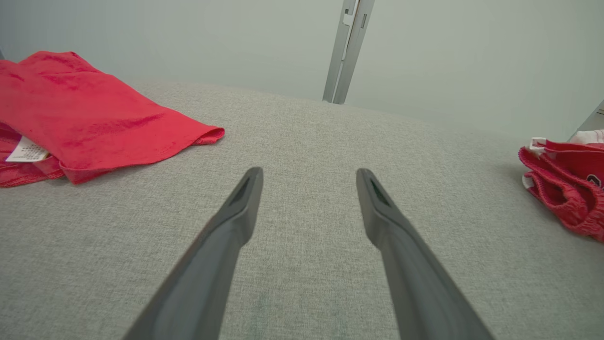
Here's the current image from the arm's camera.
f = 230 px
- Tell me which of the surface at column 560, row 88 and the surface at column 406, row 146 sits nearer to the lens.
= surface at column 406, row 146
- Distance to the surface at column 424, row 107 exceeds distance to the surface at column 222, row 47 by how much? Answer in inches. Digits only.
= 4.7
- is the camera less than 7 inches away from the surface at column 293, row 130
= No.
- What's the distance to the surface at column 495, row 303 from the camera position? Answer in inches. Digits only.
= 7.1
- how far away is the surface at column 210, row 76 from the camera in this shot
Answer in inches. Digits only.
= 28.4
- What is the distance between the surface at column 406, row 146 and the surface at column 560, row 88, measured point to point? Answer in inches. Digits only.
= 34.8
